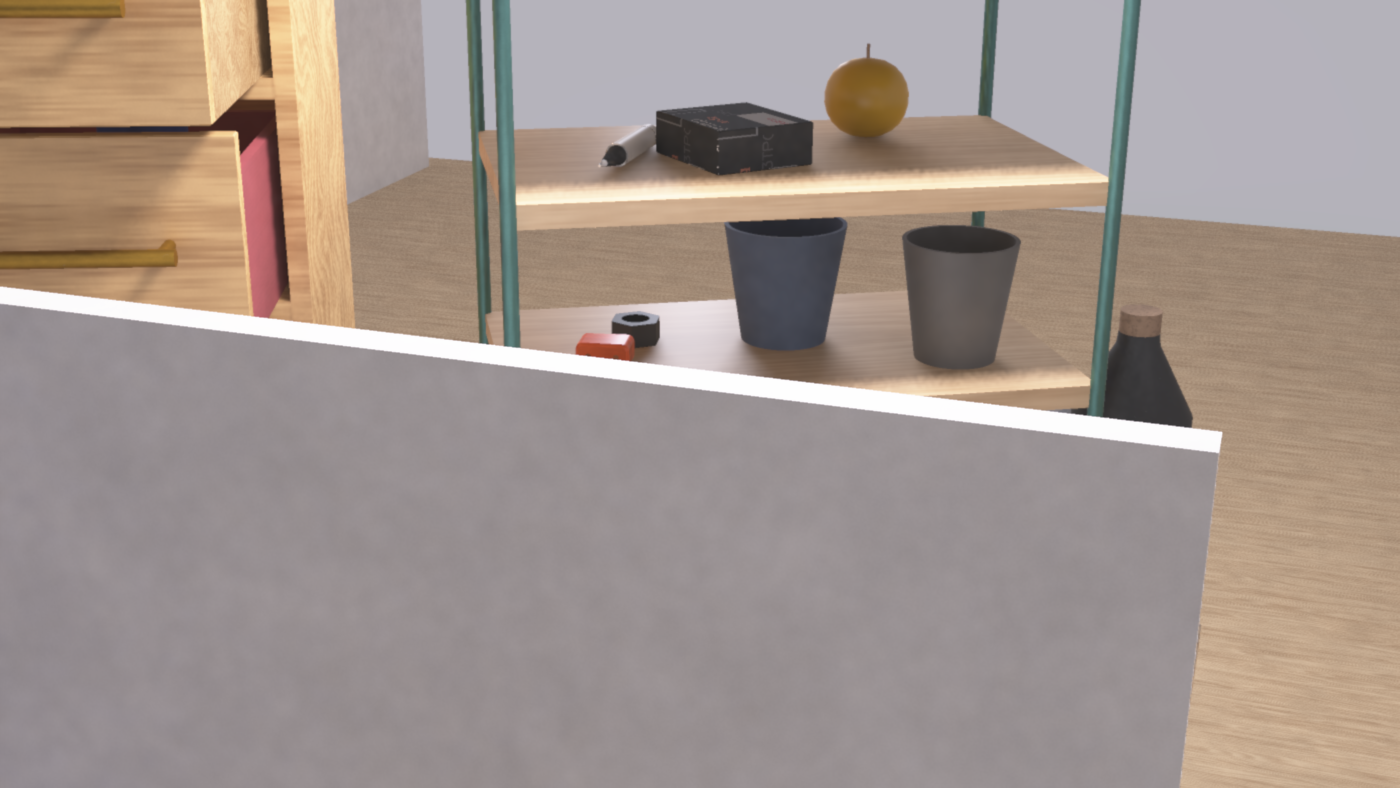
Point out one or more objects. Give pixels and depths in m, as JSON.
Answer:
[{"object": "box", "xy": [734, 138], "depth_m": 1.088}, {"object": "nut", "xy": [637, 327], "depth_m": 1.192}]

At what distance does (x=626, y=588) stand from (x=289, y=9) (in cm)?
62.0

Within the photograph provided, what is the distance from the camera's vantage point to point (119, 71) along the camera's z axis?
949 mm

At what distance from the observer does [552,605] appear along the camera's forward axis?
0.663 meters

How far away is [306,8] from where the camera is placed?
3.899 feet

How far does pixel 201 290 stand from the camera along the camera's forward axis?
3.473 ft

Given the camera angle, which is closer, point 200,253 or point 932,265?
point 200,253

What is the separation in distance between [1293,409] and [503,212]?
314.2cm

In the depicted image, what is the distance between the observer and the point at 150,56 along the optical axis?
948mm

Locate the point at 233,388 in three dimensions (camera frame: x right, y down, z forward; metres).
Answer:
(-0.188, -0.002, 0.681)

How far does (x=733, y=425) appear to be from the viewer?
0.612 meters

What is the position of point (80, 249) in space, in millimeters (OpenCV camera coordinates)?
(-383, -89, 1044)

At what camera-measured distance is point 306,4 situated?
3.900ft

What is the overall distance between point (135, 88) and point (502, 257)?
228mm

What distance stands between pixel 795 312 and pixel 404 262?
3868mm

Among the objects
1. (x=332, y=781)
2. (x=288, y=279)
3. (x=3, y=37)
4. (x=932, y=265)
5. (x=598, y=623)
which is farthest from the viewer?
(x=288, y=279)

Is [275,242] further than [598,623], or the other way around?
[275,242]

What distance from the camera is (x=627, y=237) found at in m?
5.213
